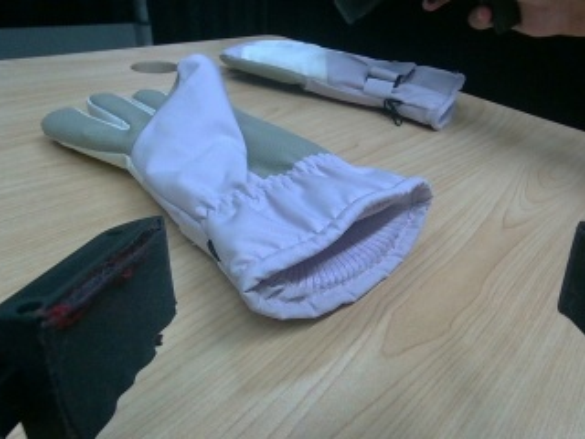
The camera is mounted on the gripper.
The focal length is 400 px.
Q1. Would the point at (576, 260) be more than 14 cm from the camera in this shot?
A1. No.

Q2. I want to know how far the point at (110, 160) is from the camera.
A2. ~24.5 cm.

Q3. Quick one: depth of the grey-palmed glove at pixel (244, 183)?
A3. ~19.0 cm.

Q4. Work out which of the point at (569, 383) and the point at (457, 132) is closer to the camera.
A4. The point at (569, 383).

